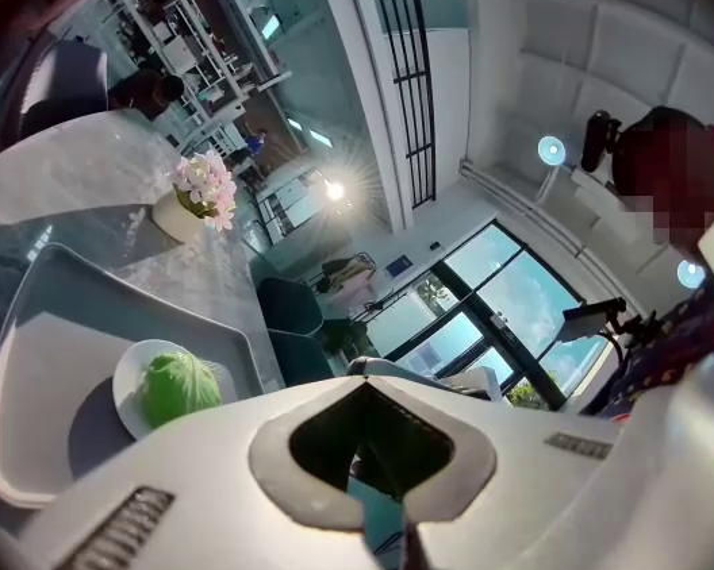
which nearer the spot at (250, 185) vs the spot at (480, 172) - the spot at (480, 172)
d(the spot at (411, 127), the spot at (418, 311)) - 10 ft
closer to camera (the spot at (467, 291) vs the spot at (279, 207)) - the spot at (467, 291)
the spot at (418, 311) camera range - 12 ft
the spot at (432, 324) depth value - 12 ft
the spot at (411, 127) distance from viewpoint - 9 ft
